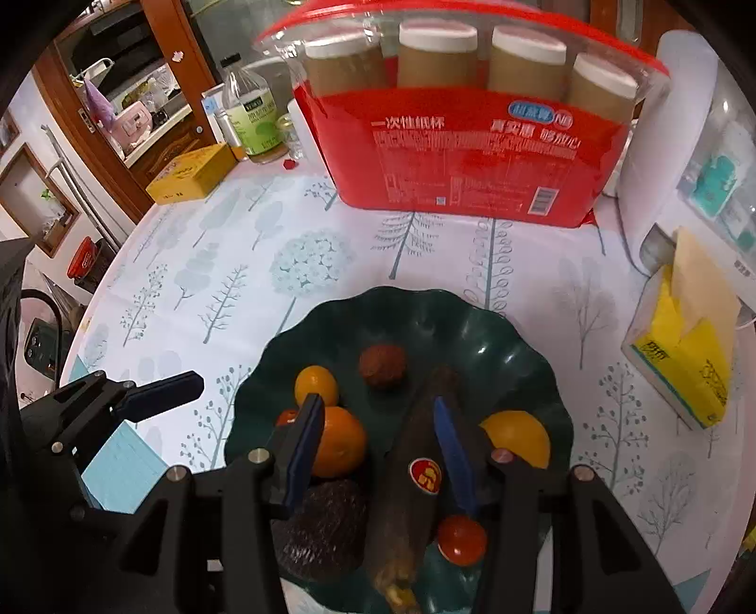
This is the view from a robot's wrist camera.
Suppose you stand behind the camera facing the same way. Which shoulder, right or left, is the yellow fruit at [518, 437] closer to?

right

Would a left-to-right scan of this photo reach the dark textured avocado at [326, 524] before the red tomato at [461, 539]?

yes

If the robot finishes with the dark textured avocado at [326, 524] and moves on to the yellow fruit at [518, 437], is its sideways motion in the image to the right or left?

right

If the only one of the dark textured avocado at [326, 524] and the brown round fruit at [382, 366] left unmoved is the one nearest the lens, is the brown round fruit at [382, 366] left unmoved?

no

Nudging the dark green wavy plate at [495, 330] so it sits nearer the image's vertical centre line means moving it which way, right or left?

left

